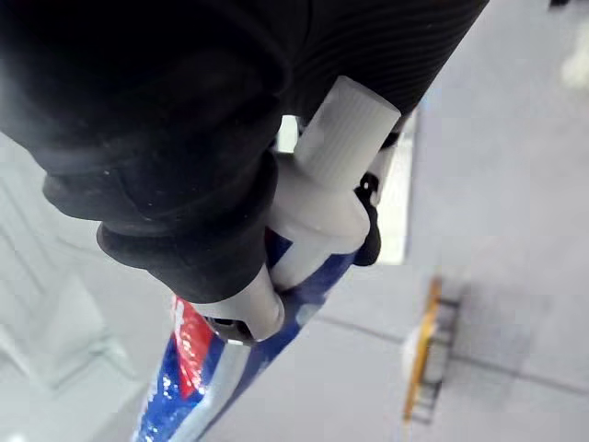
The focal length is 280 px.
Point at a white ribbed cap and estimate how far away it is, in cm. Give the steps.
Pixel: (336, 149)
Edges: (312, 117), (373, 155)
Span in the image = √((373 − 312)² + (155 − 117)²) = 72 px
Physical span ≈ 2.4 cm
Distance = focal length × physical span / span in the image = 280 × 2.4 / 72 = 9.3 cm
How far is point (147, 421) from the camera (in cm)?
15.6
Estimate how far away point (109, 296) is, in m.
1.154
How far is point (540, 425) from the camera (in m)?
0.465
